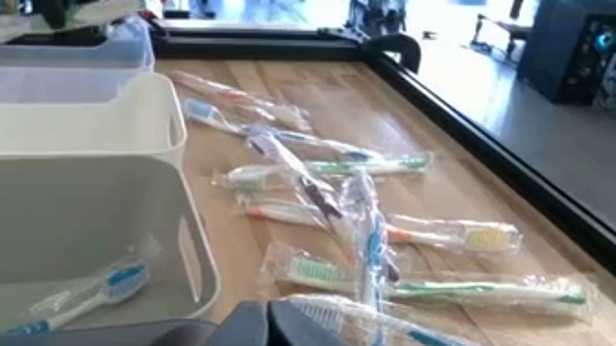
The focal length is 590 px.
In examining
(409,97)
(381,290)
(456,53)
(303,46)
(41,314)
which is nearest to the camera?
(41,314)

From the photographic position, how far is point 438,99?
681 mm

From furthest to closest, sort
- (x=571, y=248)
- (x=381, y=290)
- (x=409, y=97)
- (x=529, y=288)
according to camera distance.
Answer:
(x=409, y=97) → (x=571, y=248) → (x=529, y=288) → (x=381, y=290)

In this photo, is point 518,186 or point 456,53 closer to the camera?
point 518,186

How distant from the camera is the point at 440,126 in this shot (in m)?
0.647

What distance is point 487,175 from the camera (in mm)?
556

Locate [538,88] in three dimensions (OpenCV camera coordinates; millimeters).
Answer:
(1306, -475, 3713)

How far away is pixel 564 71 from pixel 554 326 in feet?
11.365

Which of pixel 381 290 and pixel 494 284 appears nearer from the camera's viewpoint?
pixel 381 290

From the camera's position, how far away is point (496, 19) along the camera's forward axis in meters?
4.058

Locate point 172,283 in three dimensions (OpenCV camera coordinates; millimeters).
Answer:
(-76, 62, 324)

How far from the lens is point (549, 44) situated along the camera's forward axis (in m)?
3.653

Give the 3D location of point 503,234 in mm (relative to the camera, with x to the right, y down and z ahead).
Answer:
(135, 44, 438)

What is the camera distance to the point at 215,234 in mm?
405

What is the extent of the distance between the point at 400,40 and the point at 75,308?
0.611 m

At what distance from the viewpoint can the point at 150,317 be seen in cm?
31.4

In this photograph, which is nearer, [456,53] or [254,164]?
[254,164]

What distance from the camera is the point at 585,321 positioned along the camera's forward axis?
38.5 centimetres

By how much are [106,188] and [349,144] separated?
292mm

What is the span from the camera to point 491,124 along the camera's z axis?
3.199 meters

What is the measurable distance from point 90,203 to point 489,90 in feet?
11.811

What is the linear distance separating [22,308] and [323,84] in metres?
0.481

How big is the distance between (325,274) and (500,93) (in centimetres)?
351.5
